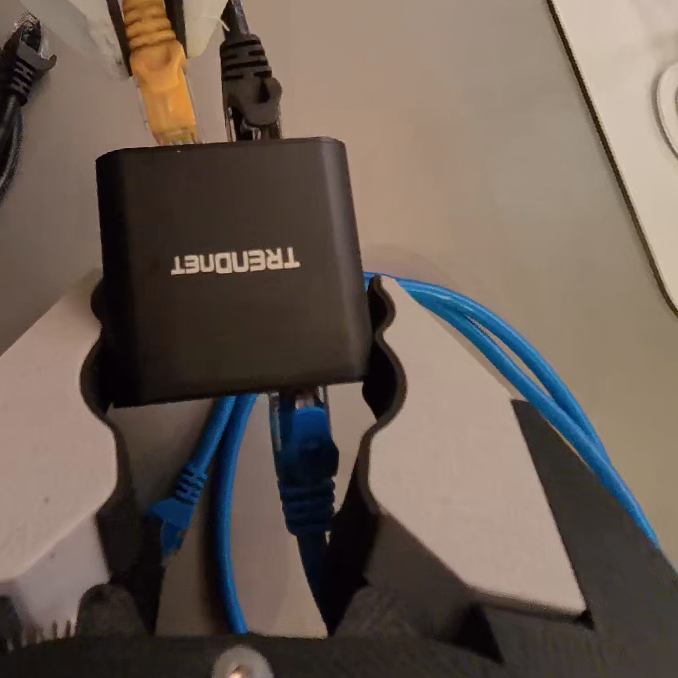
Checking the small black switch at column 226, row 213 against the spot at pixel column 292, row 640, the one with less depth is the spot at pixel column 292, row 640.
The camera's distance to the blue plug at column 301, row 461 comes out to 10.4 cm.
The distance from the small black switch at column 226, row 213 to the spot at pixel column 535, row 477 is 7.0 cm.
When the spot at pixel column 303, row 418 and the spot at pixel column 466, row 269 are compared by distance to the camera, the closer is the spot at pixel column 303, row 418.
